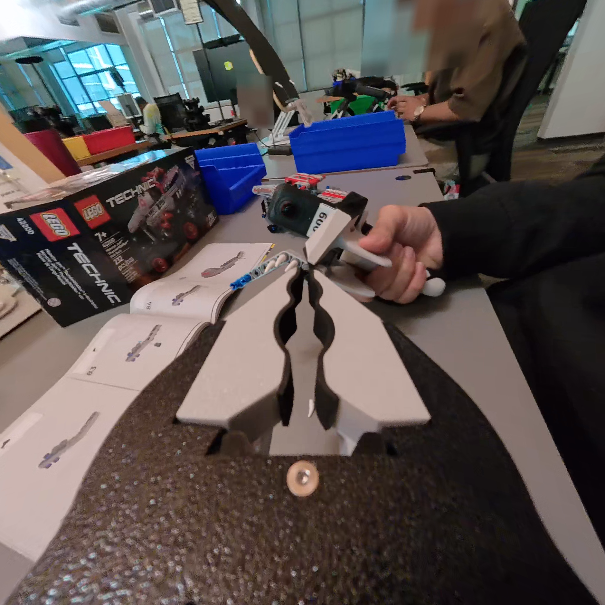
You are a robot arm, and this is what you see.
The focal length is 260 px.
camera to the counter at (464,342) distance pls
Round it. 23 cm.
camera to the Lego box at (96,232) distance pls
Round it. 31 cm.
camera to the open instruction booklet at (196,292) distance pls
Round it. 32 cm.
